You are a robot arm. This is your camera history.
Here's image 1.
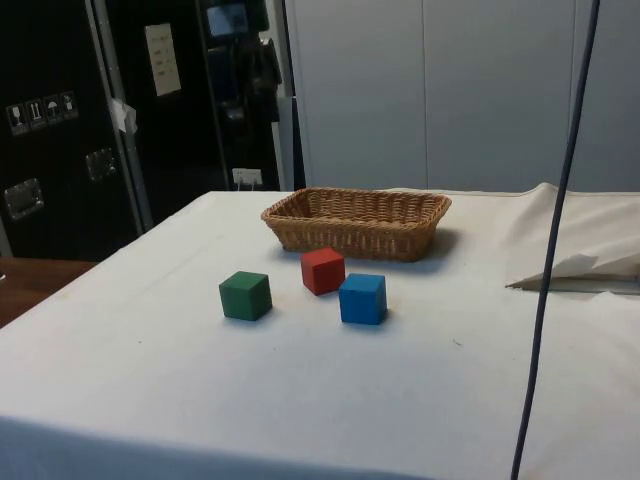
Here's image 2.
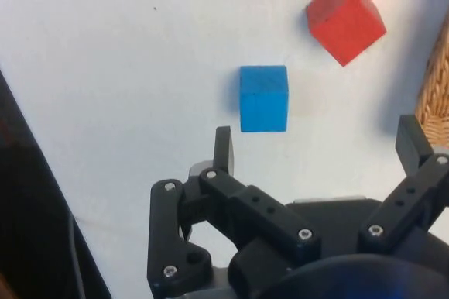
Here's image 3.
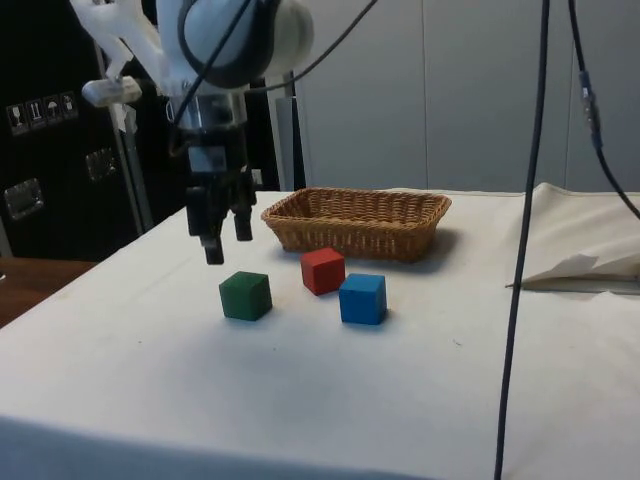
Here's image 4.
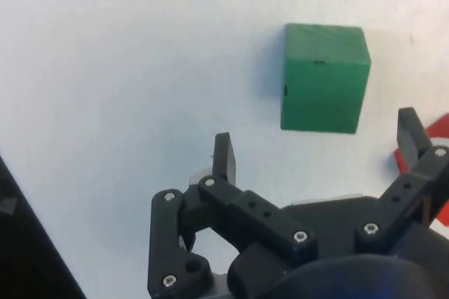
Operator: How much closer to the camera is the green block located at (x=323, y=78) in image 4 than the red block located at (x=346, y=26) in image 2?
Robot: 13.8 cm
